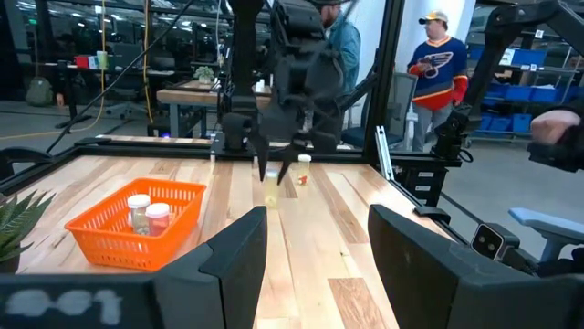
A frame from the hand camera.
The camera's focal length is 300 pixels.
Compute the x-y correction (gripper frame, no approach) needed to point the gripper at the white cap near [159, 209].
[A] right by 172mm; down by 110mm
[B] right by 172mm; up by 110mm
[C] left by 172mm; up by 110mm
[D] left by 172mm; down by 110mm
[D]
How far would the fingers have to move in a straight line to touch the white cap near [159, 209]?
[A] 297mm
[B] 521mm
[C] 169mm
[A]
